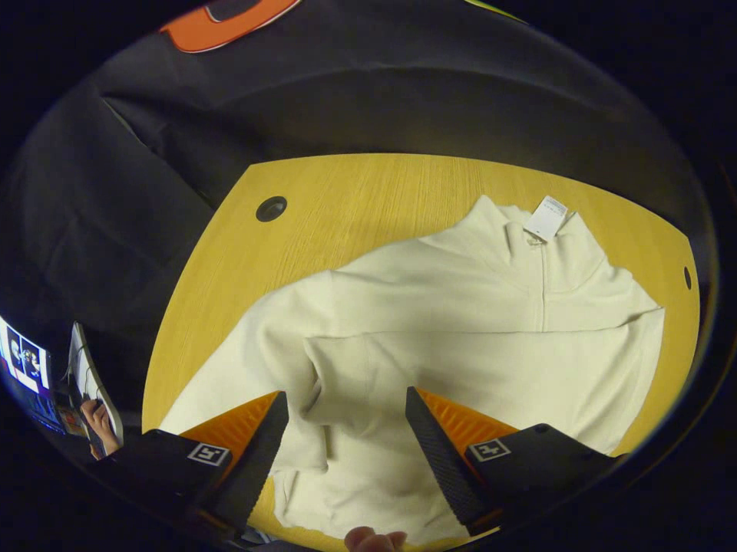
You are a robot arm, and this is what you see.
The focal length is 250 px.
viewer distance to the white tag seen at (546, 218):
252mm.
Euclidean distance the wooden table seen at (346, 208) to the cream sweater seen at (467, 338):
246mm.
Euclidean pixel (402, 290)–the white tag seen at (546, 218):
227mm.
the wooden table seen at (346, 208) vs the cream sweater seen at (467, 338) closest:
The cream sweater.
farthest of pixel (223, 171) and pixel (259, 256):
Pixel (223, 171).
